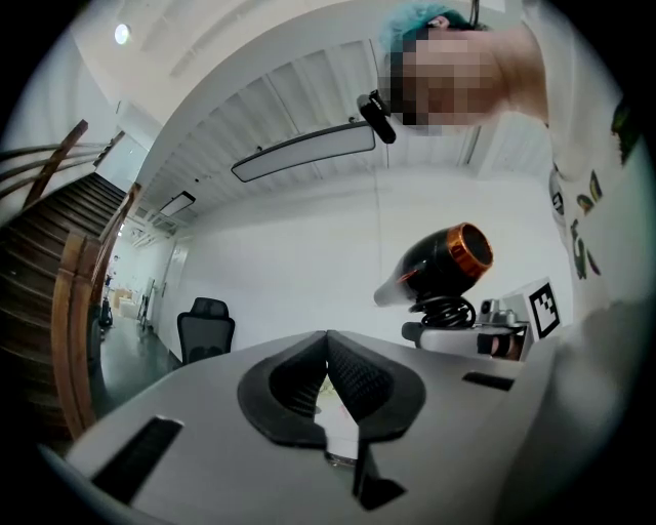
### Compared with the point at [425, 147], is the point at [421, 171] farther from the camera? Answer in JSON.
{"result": true}

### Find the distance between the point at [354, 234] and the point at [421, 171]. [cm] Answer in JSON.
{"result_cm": 93.3}

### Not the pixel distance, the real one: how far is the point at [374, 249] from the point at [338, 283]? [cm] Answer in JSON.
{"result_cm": 37.3}

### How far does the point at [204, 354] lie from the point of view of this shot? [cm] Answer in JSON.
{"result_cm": 97.6}

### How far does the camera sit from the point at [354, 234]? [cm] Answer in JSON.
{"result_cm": 123.8}

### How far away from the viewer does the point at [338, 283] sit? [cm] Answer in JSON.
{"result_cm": 114.2}

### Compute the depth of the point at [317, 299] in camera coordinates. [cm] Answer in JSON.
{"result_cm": 115.4}

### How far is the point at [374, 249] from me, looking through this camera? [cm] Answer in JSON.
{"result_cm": 113.9}

